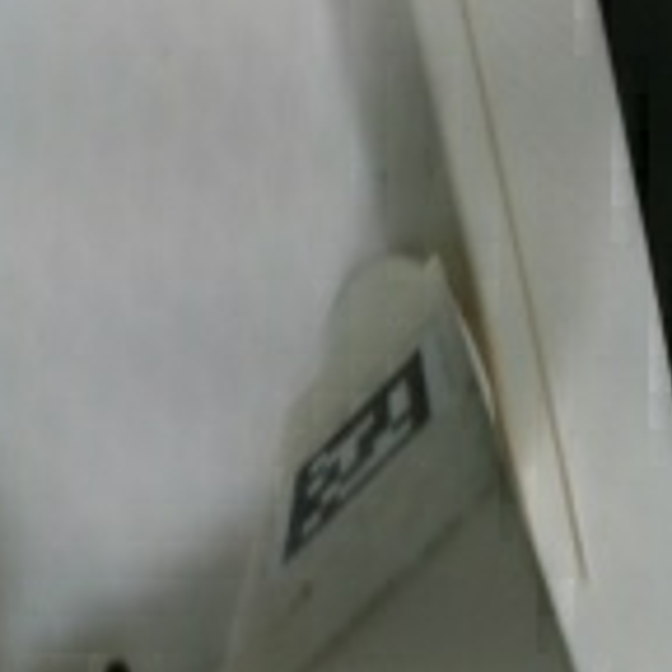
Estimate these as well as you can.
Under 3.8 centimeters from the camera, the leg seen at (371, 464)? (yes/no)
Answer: No.
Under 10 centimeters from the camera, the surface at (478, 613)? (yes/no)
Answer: Yes.
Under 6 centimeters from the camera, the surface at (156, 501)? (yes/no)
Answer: No.
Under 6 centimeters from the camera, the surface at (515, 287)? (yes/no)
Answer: No.
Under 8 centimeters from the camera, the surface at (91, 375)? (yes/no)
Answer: No.
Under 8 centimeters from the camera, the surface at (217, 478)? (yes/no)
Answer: No.
